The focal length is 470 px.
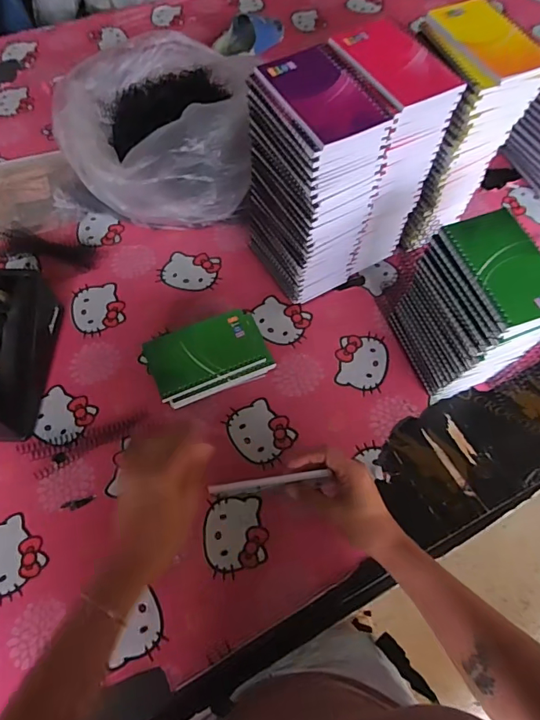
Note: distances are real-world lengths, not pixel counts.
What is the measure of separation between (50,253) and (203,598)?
55.6cm

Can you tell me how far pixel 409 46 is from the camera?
50.3 cm

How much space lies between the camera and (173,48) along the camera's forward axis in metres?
0.81

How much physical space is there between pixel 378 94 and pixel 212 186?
0.966 ft

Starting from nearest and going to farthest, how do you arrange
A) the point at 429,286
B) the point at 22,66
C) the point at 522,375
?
the point at 429,286 < the point at 522,375 < the point at 22,66

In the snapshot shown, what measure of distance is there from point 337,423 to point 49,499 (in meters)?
0.37

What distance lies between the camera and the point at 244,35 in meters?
0.98

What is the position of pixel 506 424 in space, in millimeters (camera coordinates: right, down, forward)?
(313, 85, 619)

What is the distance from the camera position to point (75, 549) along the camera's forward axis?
21.27 inches

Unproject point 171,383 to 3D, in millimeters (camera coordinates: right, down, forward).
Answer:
(-116, 28, 550)

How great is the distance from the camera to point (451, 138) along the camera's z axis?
55.0 cm

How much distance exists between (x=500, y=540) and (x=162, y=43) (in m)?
1.58

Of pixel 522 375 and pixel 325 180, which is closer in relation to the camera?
pixel 325 180

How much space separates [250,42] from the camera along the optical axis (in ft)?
3.20

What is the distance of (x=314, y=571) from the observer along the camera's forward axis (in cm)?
53.7

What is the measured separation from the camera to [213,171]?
0.67 m

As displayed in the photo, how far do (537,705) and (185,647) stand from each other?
331 millimetres

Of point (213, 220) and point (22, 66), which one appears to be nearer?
point (213, 220)

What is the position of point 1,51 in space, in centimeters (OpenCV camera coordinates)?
(-57.3, -65.7, 99.6)

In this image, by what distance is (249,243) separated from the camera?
0.74 metres

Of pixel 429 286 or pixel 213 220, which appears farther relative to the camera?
pixel 213 220

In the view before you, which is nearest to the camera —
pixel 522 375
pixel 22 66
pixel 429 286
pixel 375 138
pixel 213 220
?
pixel 375 138

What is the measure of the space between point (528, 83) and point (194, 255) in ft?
1.58
